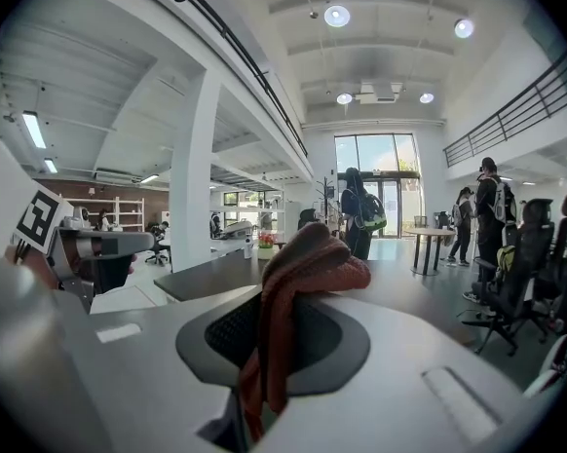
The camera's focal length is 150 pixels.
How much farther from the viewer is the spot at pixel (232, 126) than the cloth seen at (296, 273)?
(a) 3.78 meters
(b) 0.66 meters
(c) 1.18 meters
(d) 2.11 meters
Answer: (d) 2.11 meters
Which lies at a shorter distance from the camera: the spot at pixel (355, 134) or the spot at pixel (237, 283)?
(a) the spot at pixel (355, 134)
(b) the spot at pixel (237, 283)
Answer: (b) the spot at pixel (237, 283)
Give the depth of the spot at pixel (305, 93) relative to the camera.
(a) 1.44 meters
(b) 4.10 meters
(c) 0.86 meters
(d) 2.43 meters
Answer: (b) 4.10 meters
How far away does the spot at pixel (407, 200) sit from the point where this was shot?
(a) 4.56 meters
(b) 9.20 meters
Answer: (a) 4.56 meters
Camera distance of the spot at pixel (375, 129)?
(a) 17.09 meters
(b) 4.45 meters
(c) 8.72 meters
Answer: (b) 4.45 meters
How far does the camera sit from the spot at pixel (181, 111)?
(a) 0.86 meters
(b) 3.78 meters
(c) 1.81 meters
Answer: (a) 0.86 meters
